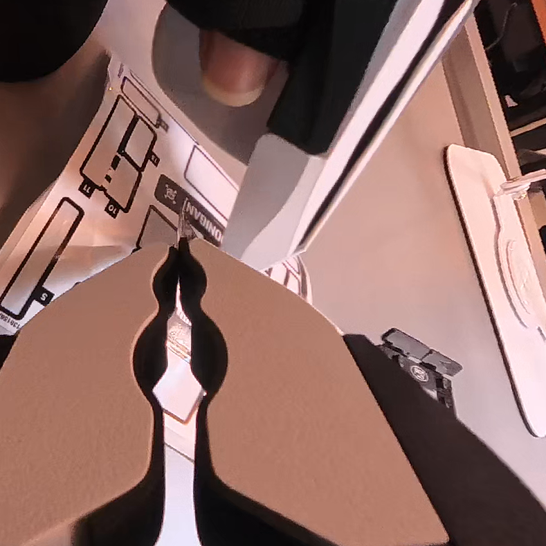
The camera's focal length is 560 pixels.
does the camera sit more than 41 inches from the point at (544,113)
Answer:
yes
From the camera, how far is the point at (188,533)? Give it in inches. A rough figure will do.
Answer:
6
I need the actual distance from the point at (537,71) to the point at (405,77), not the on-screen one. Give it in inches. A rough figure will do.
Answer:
74
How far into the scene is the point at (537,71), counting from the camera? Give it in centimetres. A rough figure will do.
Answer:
180
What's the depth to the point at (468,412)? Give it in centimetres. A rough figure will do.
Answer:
34
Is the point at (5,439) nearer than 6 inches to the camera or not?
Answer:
yes
